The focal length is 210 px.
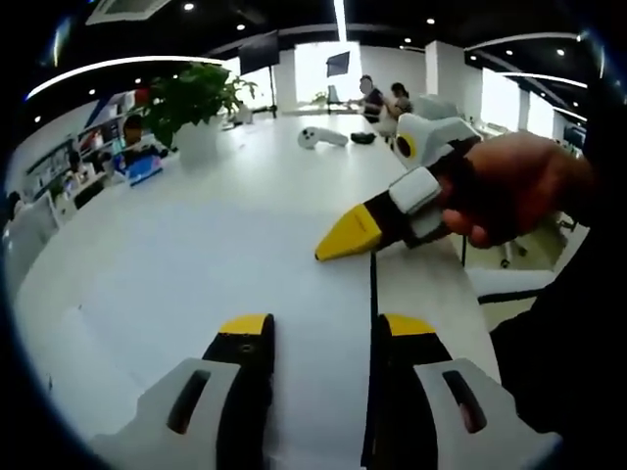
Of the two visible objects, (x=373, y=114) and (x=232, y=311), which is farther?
(x=373, y=114)

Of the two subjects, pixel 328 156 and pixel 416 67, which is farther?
pixel 416 67

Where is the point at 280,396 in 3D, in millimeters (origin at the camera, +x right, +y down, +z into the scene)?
(-22, 87, 81)

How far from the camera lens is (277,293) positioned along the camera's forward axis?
14.1 cm

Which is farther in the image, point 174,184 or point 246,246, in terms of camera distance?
point 174,184

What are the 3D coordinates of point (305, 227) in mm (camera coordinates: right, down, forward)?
(-18, -1, 212)

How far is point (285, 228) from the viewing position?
211 mm

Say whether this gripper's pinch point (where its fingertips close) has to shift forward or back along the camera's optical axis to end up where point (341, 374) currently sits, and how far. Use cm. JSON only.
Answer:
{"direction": "back", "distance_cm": 3.2}

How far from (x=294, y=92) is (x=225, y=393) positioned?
17.002 ft

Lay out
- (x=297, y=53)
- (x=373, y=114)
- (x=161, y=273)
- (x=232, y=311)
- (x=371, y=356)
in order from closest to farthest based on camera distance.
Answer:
1. (x=371, y=356)
2. (x=232, y=311)
3. (x=161, y=273)
4. (x=373, y=114)
5. (x=297, y=53)

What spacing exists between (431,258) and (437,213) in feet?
0.16

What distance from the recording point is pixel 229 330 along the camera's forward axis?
0.264 feet

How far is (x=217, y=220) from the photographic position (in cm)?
23.2

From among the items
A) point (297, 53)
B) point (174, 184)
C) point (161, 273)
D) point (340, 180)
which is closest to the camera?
point (161, 273)

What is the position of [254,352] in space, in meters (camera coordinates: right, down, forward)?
(-0.028, 0.050, 0.070)

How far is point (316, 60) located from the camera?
142.55 inches

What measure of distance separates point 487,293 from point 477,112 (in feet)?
17.54

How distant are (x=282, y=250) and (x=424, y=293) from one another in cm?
12.5

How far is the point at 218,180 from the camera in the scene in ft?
1.17

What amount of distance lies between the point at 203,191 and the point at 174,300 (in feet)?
0.80

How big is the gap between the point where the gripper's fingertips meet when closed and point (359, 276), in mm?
44

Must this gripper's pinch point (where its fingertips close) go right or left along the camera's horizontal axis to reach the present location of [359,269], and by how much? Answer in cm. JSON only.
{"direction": "right", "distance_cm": 3.1}

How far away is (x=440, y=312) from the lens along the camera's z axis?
12.3 cm

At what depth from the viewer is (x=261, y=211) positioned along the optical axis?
0.24 metres

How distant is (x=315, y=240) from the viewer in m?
0.19

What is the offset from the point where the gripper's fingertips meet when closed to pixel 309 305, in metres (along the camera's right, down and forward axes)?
(-0.007, 0.000, 0.008)

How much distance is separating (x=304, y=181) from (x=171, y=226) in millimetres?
208
